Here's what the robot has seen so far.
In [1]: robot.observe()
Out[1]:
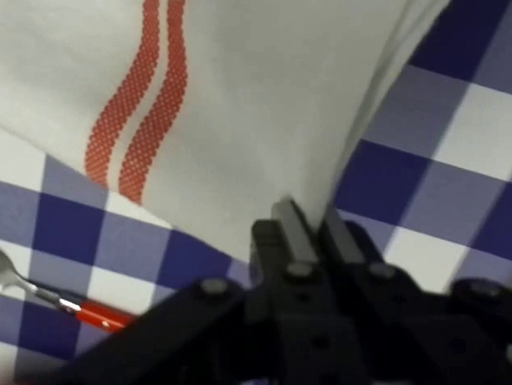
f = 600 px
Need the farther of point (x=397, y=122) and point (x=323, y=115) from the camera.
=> point (x=397, y=122)
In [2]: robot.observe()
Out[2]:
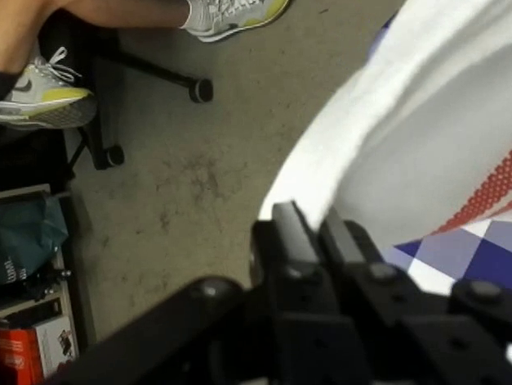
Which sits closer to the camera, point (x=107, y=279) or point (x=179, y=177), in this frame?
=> point (x=179, y=177)
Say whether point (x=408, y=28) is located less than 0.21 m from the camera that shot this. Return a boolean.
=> true
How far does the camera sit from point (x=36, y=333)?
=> 1.859 m
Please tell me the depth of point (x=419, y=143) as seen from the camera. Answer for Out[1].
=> 0.326 m
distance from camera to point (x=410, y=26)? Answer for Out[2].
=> 0.156 m
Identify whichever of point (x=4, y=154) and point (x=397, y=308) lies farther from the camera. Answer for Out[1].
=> point (x=4, y=154)
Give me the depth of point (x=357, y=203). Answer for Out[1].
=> 0.345 m
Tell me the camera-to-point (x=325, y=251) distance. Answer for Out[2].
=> 0.150 m
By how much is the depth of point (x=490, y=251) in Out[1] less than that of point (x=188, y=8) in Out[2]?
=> 1.032 m
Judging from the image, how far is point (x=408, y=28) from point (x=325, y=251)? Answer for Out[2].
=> 0.060 m
